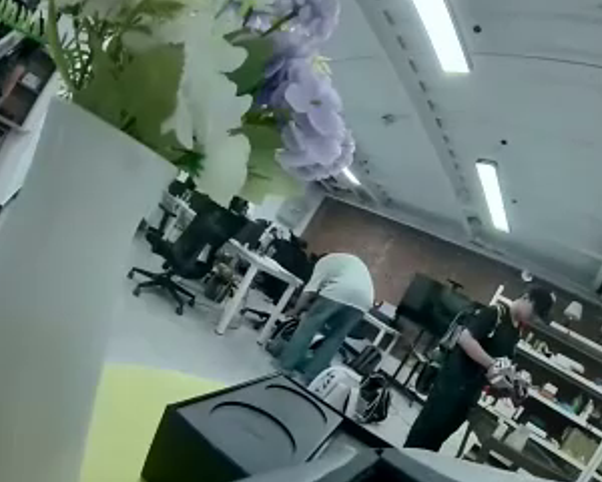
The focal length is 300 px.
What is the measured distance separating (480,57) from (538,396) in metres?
3.669

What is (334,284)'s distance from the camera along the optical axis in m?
2.410

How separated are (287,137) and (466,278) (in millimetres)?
4683

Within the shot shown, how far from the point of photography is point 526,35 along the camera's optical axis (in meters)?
1.554

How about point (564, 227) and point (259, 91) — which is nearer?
point (259, 91)

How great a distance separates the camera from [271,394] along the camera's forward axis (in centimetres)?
32.6

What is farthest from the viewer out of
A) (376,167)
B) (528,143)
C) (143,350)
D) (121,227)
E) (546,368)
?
(376,167)

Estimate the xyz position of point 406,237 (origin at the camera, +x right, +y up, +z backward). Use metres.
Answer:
(1.759, 0.087, -4.939)

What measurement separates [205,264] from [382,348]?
3.024m

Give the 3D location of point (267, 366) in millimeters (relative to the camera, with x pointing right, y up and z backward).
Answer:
(-330, -1111, -2608)

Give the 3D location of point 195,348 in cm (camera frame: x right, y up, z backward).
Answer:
(-83.9, -79.7, -226.1)

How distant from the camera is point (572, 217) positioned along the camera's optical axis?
2.628m

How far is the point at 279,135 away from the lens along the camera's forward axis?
7.93 inches

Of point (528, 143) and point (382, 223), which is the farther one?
point (382, 223)

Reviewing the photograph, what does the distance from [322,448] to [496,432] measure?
1.765 meters

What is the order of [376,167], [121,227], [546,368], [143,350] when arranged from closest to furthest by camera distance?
[121,227] → [143,350] → [546,368] → [376,167]

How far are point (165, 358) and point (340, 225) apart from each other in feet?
13.400

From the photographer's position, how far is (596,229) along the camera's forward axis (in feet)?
7.979

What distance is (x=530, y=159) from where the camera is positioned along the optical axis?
2499mm

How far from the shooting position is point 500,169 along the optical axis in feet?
9.844

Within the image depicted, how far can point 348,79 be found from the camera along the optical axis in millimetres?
3506

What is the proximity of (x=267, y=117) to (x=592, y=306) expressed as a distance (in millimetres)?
4771

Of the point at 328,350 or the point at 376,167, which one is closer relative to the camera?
the point at 328,350
